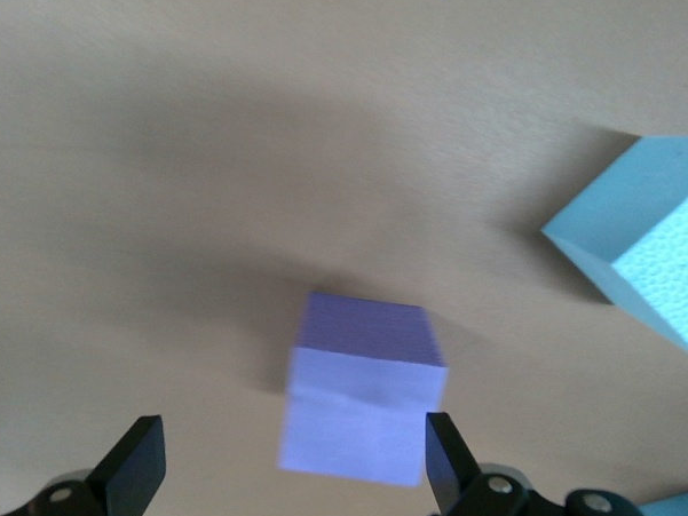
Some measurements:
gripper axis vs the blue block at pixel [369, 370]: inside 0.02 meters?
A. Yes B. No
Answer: B
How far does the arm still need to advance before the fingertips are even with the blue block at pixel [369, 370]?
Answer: 1.6 centimeters.
